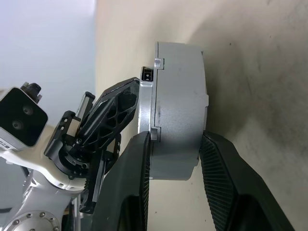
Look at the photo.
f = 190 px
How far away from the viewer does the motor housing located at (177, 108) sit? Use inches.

3.5 in.

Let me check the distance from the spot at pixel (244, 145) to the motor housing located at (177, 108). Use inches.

1.9 in.

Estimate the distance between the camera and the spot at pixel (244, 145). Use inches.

4.3 in.

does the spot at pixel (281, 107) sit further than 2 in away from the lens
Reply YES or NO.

YES.

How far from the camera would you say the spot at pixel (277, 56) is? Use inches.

3.6 in.

